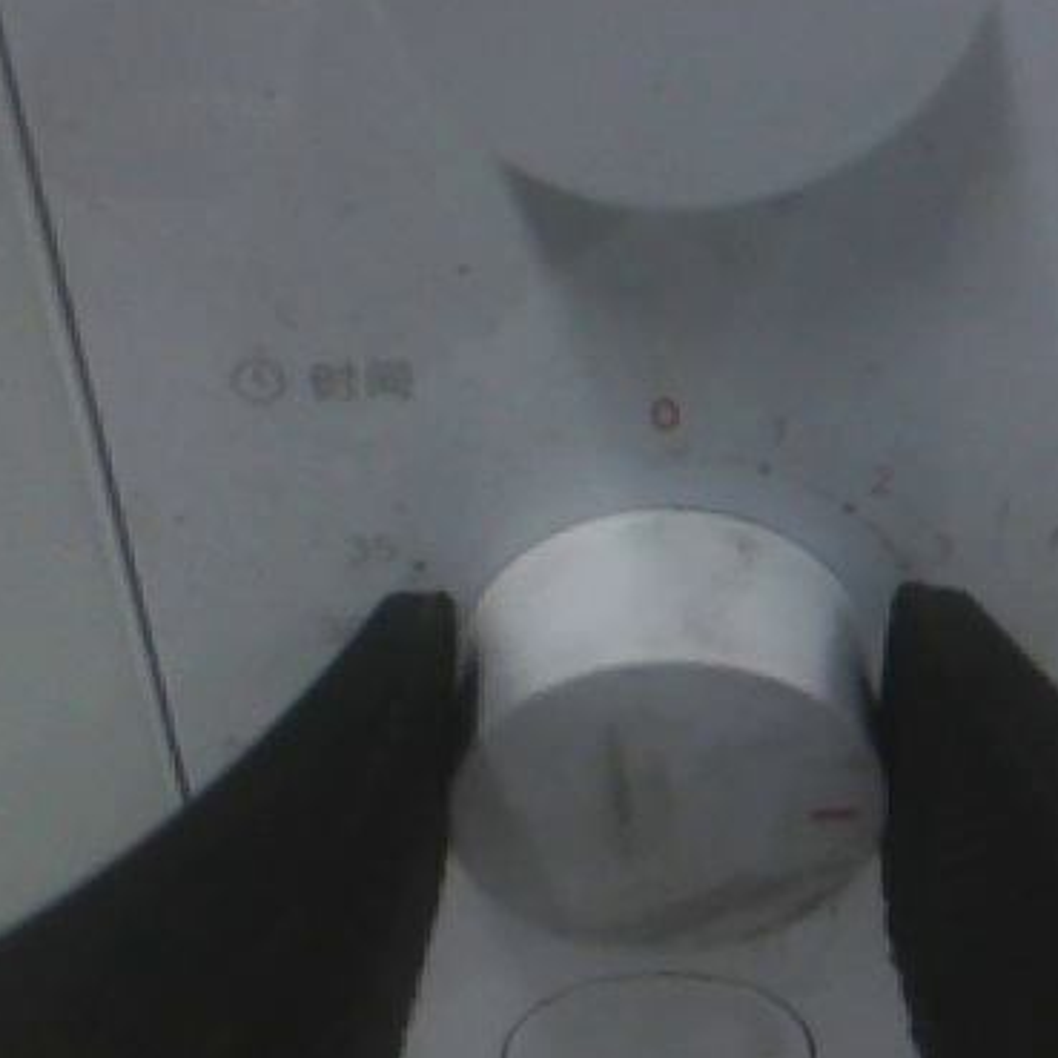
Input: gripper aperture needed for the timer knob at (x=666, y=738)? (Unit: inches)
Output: 1.2 inches
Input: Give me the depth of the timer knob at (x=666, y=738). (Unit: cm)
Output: 11.2 centimeters
